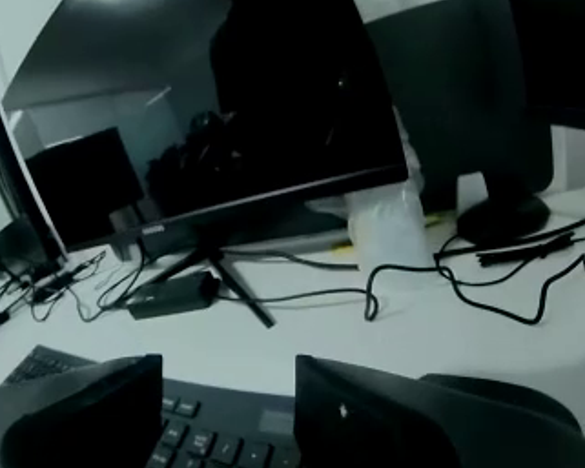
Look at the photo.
Which lies at the greater depth: pixel 24,246 or pixel 356,263?
pixel 24,246
Estimate the distance from the camera to pixel 71,86. Give it in inches. Number only.
10.6
Range to pixel 359,254 (inches)? Number only.
11.7
